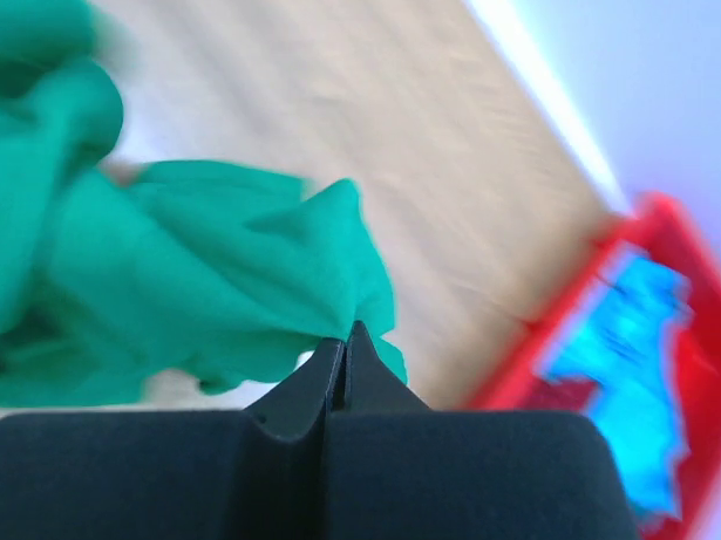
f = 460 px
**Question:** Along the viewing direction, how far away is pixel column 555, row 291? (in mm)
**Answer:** Roughly 533 millimeters.

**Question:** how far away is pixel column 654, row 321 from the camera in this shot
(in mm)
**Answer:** That's 551 millimeters.

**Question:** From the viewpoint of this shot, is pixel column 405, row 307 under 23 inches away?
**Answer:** yes

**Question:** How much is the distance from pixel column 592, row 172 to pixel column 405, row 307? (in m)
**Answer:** Roughly 0.317 meters.

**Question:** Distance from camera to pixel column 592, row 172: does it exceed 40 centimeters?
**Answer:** yes

